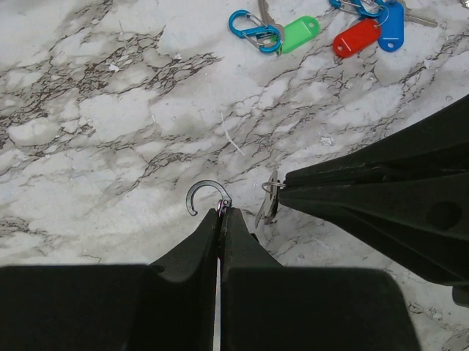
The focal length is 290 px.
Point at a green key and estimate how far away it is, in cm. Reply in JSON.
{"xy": [303, 29], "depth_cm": 25.5}
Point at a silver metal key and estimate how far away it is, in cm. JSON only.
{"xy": [409, 17], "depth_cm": 26.4}
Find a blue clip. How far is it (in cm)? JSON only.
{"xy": [262, 31], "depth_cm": 24.8}
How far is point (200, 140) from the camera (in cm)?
23.8
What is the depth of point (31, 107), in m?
0.235
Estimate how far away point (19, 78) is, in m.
0.238
